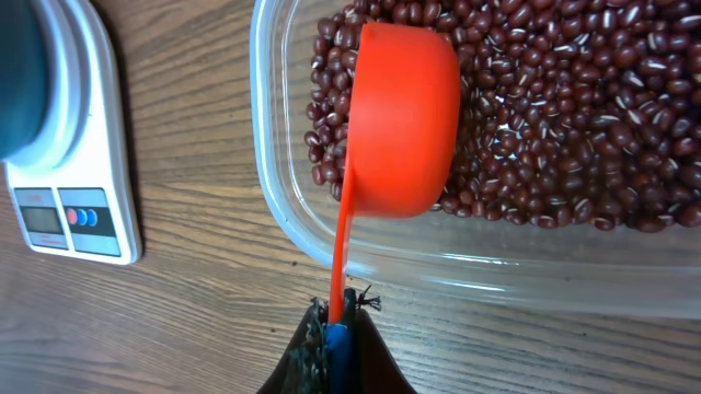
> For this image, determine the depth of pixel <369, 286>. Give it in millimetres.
194
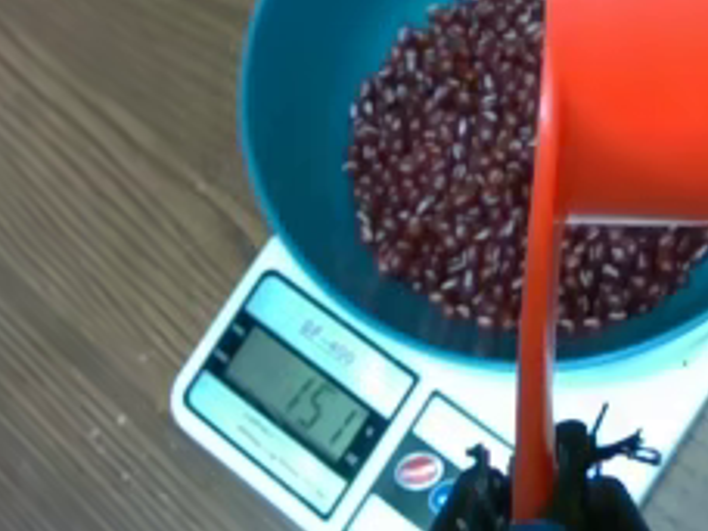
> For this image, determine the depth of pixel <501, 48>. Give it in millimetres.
322
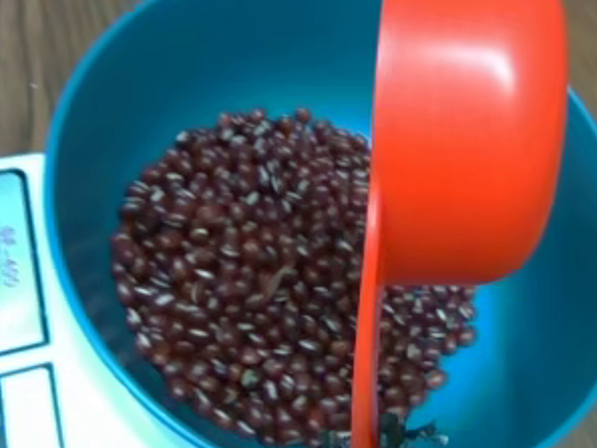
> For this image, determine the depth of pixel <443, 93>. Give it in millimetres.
95
